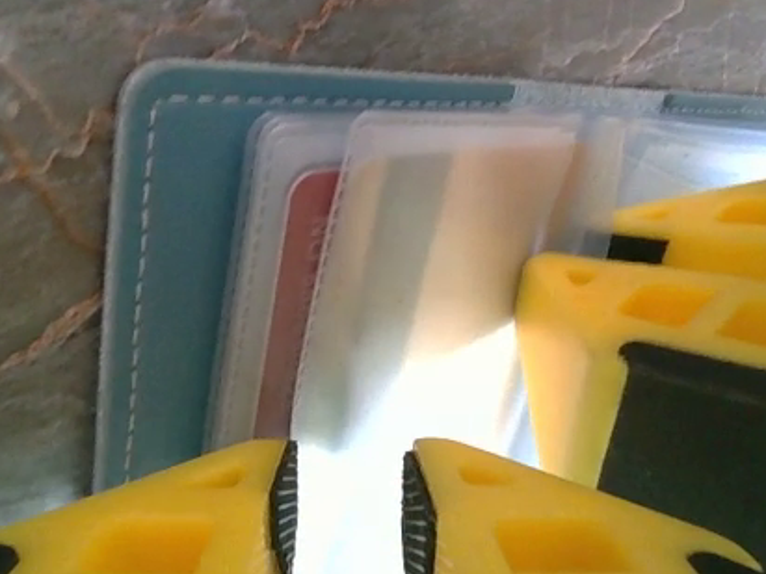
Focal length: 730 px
[request] For alignment with the red card at x=309, y=290, how should the TCP move across and up or down in its own frame? (in m)
[reply] left: 0.005, then up: 0.020
[request] How far to go forward till I'm level with the red card at x=309, y=290? (in m) Number only.
[reply] 0.012
